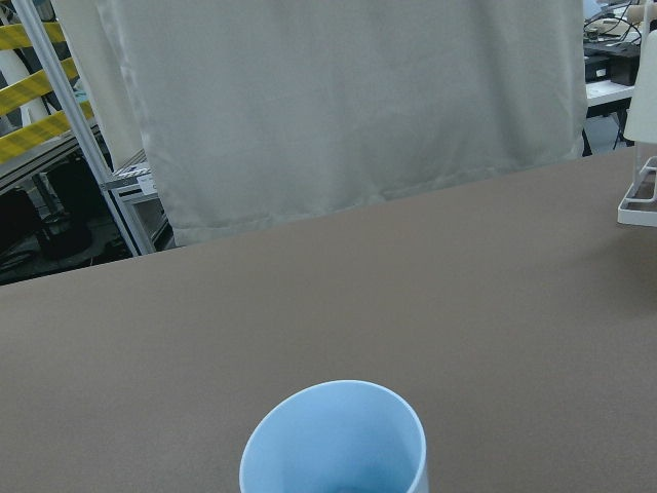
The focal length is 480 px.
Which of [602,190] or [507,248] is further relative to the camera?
[602,190]

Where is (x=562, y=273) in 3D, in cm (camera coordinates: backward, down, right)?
(-39.8, 2.0, 19.4)

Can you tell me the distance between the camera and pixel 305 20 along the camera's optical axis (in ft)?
3.464

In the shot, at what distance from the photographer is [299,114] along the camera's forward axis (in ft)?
3.718

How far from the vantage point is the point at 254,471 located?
206 mm

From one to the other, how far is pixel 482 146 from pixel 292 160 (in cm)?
46.7

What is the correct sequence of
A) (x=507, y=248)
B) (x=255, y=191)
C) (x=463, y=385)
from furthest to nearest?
(x=255, y=191)
(x=507, y=248)
(x=463, y=385)

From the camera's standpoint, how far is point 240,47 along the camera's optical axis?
1078 millimetres

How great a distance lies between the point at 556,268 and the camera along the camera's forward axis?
1.328ft

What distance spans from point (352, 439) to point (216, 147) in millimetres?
1037

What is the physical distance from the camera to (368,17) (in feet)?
3.475

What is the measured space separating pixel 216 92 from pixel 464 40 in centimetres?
57.8

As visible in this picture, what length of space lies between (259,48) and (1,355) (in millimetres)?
829

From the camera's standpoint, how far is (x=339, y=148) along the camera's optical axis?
3.818 ft

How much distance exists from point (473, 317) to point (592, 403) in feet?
0.358

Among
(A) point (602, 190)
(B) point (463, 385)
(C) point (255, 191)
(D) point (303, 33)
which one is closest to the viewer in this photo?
(B) point (463, 385)

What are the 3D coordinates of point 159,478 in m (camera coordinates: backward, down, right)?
(-0.310, 0.149, -0.110)

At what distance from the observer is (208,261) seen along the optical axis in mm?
582

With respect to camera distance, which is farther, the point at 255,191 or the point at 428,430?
the point at 255,191

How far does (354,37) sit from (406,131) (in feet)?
0.806

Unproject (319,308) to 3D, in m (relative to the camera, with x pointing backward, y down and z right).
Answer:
(-0.438, 0.054, -0.008)

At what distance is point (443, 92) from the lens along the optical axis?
43.97 inches

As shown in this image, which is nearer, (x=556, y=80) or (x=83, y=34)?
(x=556, y=80)
